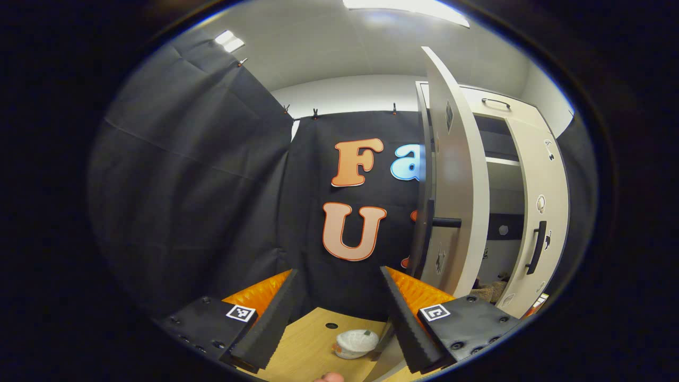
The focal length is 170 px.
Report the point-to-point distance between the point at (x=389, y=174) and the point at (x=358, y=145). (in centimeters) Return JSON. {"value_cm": 28.4}
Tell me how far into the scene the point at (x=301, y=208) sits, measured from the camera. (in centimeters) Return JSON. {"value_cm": 95.2}
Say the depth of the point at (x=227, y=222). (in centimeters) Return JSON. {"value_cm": 59.7}
